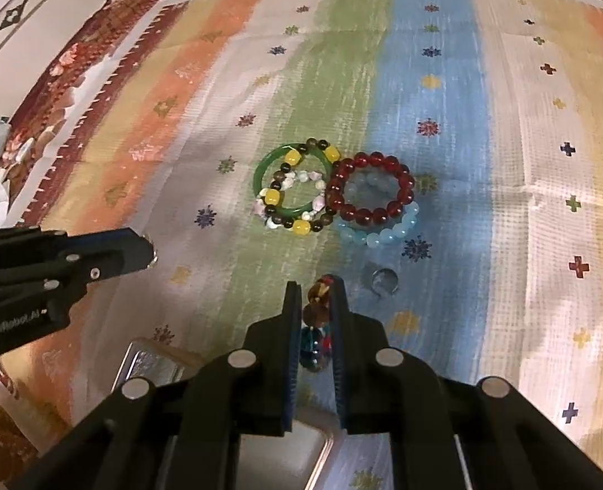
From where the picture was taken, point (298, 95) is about 34.7 centimetres away.
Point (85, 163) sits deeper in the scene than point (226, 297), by 12.9 centimetres.
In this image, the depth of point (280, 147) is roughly 32.2 centimetres.
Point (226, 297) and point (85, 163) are 31.6 centimetres apart.
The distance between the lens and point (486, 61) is 30.1 centimetres.
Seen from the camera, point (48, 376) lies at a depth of 28.0 centimetres.
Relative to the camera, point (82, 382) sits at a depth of 26.8 centimetres.
